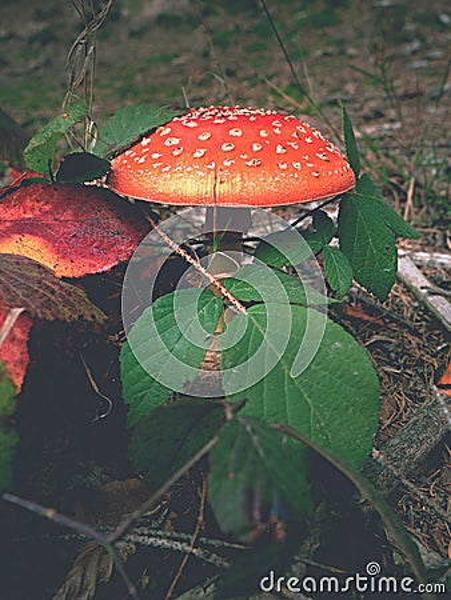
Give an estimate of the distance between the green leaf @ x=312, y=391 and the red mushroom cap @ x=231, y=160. approx 5.1 inches
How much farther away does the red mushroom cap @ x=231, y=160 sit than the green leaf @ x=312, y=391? That's about 2.8 inches.
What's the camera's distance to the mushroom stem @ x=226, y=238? It's about 19.2 inches away.
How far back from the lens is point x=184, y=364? The camera is 15.1 inches from point x=184, y=364.
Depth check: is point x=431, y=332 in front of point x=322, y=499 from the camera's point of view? No
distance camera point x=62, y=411 I'd say 16.2 inches.
